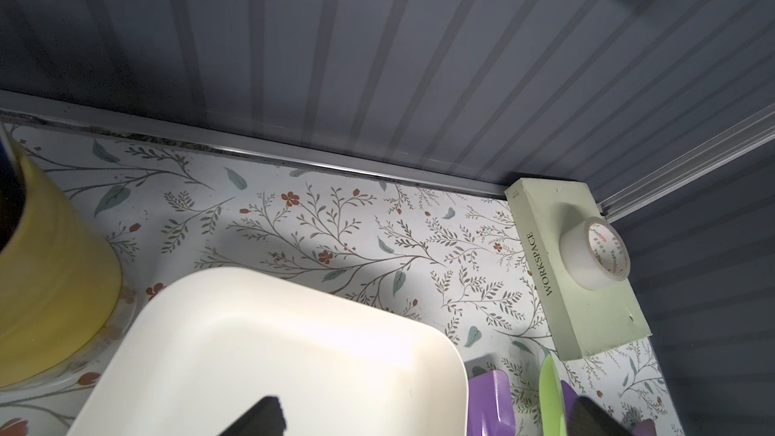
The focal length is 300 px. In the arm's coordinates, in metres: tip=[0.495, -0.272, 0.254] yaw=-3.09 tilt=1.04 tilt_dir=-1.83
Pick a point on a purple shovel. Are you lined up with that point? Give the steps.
Purple shovel: at (491, 428)
Going straight down, the gripper lands at: (307, 413)
Offset right in the picture ≈ 0.200 m
Offset up in the picture ≈ -0.015 m
Picture right, in the arm's axes = (cos(yaw), sin(yaw)) = (cos(-3.09), sin(-3.09)) = (-0.999, -0.052)
Picture up, in the arm's axes = (-sin(yaw), cos(yaw)) = (0.052, -0.999)
Move = offset right × picture right + offset up × picture up = 0.200 × (-0.999, -0.052) + (-0.015) × (0.052, -0.999) = (-0.201, 0.005) m
Goal = tip + move = (0.495, -0.272) + (-0.201, 0.005) = (0.294, -0.267) m
Length of the move = √((-0.201)² + 0.005²) = 0.201 m
Lined up (within 0.02 m)? 0.201 ≥ 0.02, so no
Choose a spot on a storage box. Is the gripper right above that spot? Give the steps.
Storage box: at (595, 320)
Going straight down, the gripper lands at: (307, 413)
Offset right in the picture ≈ 0.382 m
Offset up in the picture ≈ 0.110 m
Picture right, in the arm's axes = (cos(yaw), sin(yaw)) = (cos(-3.09), sin(-3.09)) = (-0.999, -0.052)
Picture up, in the arm's axes = (-sin(yaw), cos(yaw)) = (0.052, -0.999)
Move = offset right × picture right + offset up × picture up = 0.382 × (-0.999, -0.052) + 0.110 × (0.052, -0.999) = (-0.376, -0.130) m
Goal = tip + move = (0.495, -0.272) + (-0.376, -0.130) = (0.119, -0.402) m
Length of the move = √((-0.376)² + (-0.130)²) = 0.398 m
Lined up (within 0.02 m)? 0.398 ≥ 0.02, so no
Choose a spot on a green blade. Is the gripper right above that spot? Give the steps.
Green blade: at (550, 381)
Going straight down, the gripper lands at: (307, 413)
Offset right in the picture ≈ 0.274 m
Offset up in the picture ≈ 0.030 m
Picture right, in the arm's axes = (cos(yaw), sin(yaw)) = (cos(-3.09), sin(-3.09)) = (-0.999, -0.052)
Picture up, in the arm's axes = (-sin(yaw), cos(yaw)) = (0.052, -0.999)
Move = offset right × picture right + offset up × picture up = 0.274 × (-0.999, -0.052) + 0.030 × (0.052, -0.999) = (-0.272, -0.044) m
Goal = tip + move = (0.495, -0.272) + (-0.272, -0.044) = (0.223, -0.316) m
Length of the move = √((-0.272)² + (-0.044)²) = 0.276 m
Lined up (within 0.02 m)? 0.276 ≥ 0.02, so no
